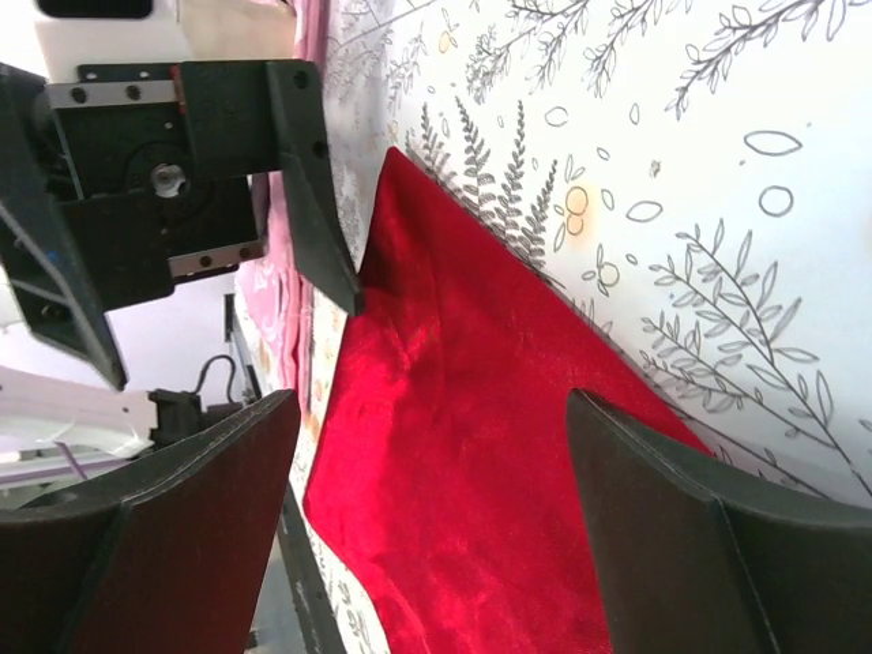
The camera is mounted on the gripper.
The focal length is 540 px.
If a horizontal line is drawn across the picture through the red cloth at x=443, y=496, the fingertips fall above it.
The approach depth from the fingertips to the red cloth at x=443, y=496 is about 1.2 centimetres.
